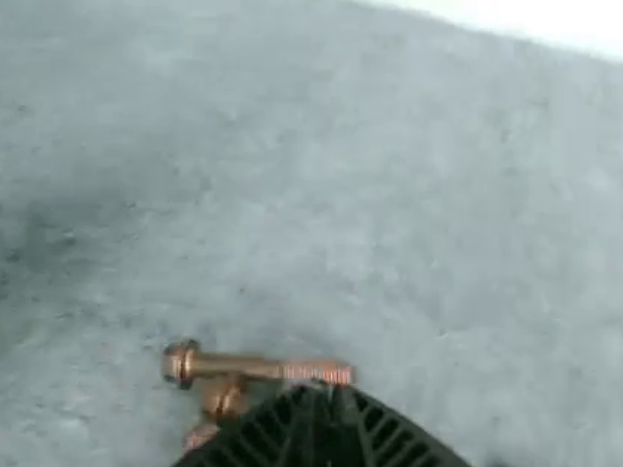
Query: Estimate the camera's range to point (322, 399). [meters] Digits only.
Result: 0.122
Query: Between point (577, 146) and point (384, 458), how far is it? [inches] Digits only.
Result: 10.2
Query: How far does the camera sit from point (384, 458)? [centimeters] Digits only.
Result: 10.7
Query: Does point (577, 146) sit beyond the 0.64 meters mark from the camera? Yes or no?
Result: no
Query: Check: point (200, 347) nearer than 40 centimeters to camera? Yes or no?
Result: yes
